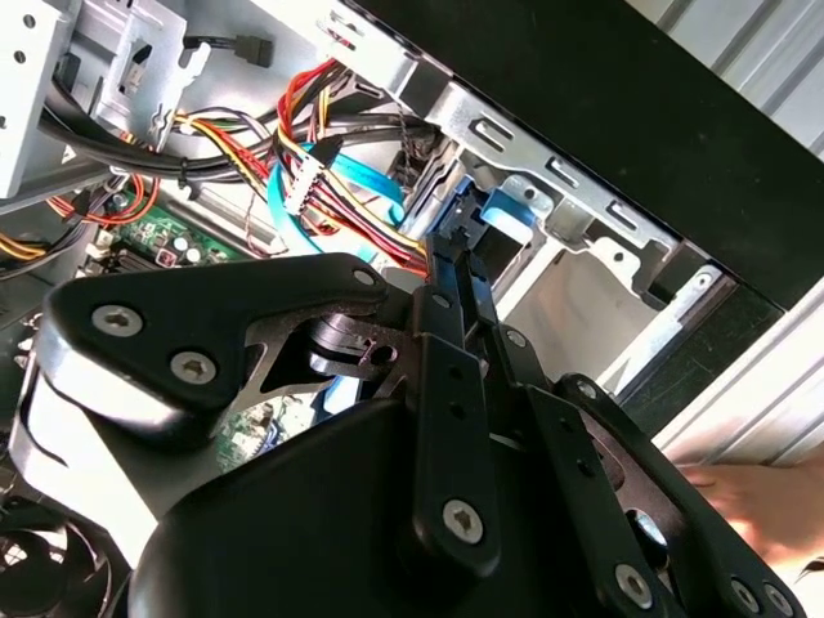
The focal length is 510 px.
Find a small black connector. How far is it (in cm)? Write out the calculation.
Location: (255, 50)
Edge pixels: (234, 44), (273, 55)
Apparent size = sqrt((273 - 234)**2 + (55 - 44)**2) = 41 px
Actual size ~ 2.1 cm
Distance = focal length * actual size / apparent size = 510 * 2.1 / 41 = 26.1 cm
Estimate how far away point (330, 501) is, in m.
0.068
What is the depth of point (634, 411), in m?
0.166
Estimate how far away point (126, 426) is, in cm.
6.9
